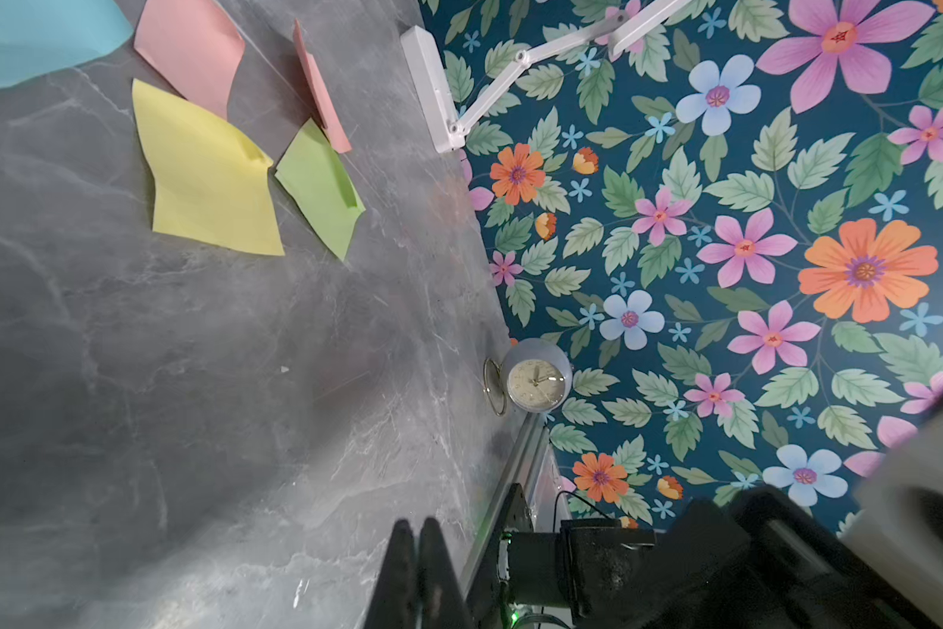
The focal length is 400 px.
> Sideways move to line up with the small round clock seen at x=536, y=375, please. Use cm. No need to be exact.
It comes to 14 cm to the right.
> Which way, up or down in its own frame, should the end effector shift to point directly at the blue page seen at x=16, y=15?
Go up.
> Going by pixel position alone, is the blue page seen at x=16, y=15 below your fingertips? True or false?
False.
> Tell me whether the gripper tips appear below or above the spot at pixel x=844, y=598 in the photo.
The gripper tips appear above the spot at pixel x=844, y=598 in the photo.
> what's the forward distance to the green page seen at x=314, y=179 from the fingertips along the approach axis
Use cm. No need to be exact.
Estimated 24 cm.
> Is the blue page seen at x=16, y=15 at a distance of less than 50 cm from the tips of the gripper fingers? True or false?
True.
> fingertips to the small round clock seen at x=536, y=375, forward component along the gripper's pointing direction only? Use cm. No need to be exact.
Around 35 cm to go.
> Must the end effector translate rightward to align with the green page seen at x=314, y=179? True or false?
False.
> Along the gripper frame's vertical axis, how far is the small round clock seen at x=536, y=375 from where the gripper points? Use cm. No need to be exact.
The gripper should go 20 cm down.
